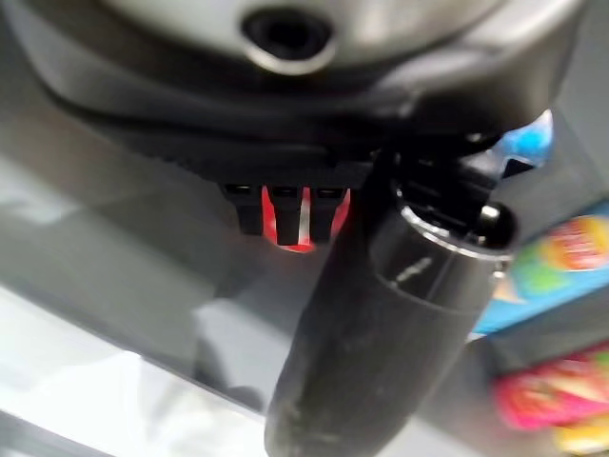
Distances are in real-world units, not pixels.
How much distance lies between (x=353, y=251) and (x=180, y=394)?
0.098 meters

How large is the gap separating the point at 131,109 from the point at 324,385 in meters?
0.065

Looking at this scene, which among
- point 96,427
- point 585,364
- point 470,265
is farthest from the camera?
point 585,364

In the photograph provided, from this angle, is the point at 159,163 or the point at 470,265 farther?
the point at 159,163

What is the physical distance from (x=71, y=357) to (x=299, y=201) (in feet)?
0.316

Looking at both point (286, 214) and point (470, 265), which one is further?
point (286, 214)

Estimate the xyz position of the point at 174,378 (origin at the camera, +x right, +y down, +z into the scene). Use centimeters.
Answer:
(-5.6, 5.4, 11.4)

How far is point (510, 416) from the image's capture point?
0.310 meters

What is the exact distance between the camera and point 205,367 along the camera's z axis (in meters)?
0.123

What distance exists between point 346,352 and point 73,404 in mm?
93

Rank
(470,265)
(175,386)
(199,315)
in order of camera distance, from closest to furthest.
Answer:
(470,265)
(175,386)
(199,315)

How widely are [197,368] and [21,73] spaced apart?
165 millimetres

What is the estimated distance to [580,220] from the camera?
22.9 cm

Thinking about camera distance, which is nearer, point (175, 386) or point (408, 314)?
point (408, 314)

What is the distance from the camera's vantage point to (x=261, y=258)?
18.1cm

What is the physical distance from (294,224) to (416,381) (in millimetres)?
93

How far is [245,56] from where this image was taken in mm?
42

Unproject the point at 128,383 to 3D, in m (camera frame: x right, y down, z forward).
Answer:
(-0.067, 0.051, 0.103)

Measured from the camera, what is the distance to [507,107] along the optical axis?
4.7 centimetres

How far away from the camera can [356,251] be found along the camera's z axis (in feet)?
0.194

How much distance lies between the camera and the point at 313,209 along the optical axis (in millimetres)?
125

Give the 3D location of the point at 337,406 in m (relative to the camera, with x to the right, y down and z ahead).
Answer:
(0.005, 0.037, 0.065)

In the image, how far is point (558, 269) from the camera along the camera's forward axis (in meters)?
0.226
